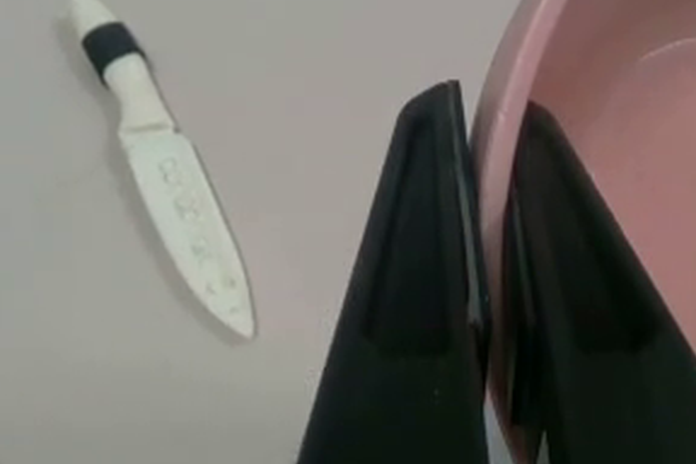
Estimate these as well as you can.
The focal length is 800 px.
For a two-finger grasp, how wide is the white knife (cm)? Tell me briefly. The width of the white knife is 2.6 cm.
